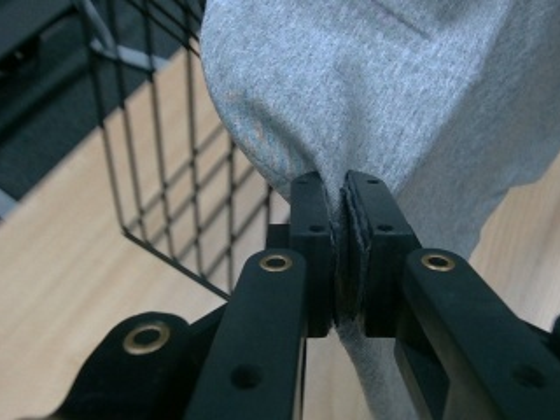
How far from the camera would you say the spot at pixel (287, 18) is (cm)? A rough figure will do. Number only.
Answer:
14
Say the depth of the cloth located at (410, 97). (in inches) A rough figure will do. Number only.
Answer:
5
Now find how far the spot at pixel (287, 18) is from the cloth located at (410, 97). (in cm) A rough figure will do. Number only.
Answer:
5
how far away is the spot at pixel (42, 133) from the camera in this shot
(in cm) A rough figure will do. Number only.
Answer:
149
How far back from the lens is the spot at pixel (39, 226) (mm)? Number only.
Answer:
371
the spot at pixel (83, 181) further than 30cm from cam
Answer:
yes
